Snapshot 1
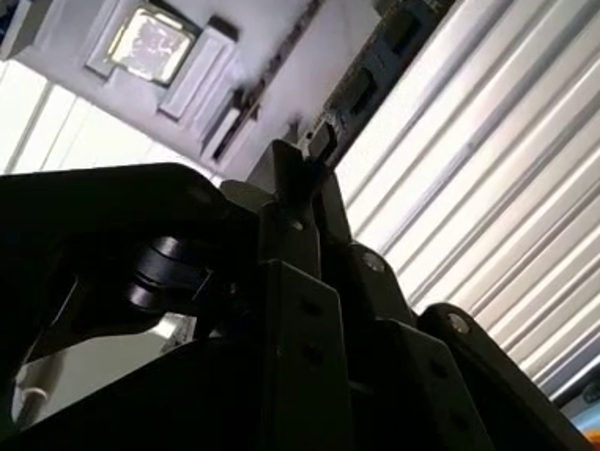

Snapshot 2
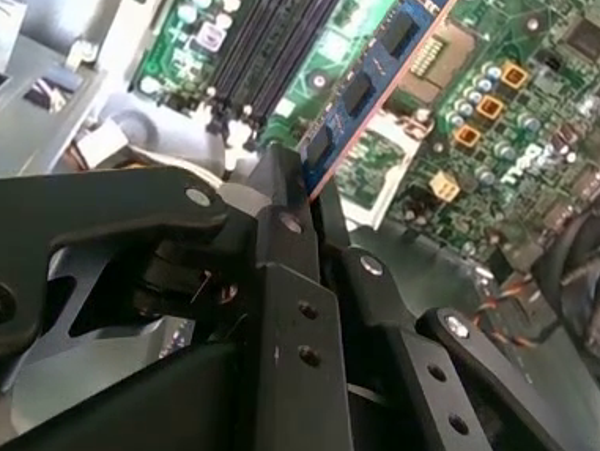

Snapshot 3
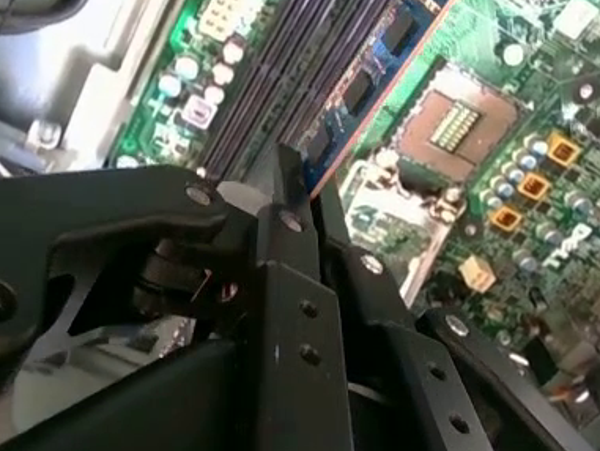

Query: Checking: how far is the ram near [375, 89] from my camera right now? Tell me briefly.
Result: Depth: 139 mm.
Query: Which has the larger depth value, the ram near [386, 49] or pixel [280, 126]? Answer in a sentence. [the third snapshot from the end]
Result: My answer is pixel [280, 126].
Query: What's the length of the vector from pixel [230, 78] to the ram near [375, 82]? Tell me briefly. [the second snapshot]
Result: Just about 175 mm.
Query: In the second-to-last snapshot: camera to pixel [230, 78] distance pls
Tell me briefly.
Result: Estimated at 301 mm.
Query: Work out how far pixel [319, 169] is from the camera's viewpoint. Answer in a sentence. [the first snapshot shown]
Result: The depth is 142 mm.
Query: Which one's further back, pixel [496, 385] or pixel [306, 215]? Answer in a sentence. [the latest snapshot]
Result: The farther one is pixel [306, 215].
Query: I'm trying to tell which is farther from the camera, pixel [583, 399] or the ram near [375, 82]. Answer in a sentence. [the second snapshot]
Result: It's pixel [583, 399].
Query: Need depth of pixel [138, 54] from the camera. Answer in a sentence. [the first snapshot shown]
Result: Its depth is about 304 mm.
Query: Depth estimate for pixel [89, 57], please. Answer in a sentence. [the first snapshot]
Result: The depth is 304 mm.
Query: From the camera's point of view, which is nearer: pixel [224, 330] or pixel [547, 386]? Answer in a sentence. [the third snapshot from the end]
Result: That's pixel [224, 330].
